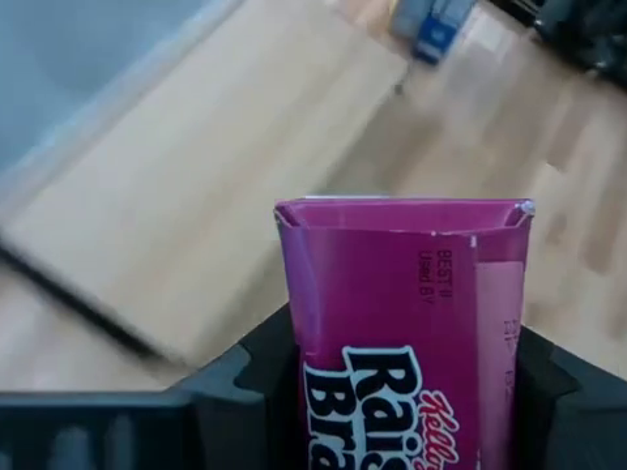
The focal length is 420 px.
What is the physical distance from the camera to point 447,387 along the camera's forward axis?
6.1 cm

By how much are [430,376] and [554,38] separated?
2.275 feet

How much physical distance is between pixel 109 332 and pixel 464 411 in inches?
14.83

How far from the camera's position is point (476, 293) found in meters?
0.059

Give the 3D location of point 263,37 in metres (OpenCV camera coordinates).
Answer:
(-0.054, -0.218, 0.471)

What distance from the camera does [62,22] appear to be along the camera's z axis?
0.502m

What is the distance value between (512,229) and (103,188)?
1.293ft

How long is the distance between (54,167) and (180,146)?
10.9 centimetres

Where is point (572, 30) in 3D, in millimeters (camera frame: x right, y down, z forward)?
(373, -295, 575)

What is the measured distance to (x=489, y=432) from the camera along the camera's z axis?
0.205 feet

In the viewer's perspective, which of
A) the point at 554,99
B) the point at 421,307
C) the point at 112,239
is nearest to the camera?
the point at 421,307

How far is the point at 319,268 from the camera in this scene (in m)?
0.063

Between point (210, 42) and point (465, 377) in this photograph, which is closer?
point (465, 377)

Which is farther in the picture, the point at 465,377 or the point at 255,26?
the point at 255,26

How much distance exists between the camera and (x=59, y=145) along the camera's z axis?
425 mm

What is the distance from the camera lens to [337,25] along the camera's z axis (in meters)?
0.492

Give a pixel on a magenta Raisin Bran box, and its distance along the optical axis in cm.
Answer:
[406,325], 6.1 cm

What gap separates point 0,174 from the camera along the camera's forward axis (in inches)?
16.99
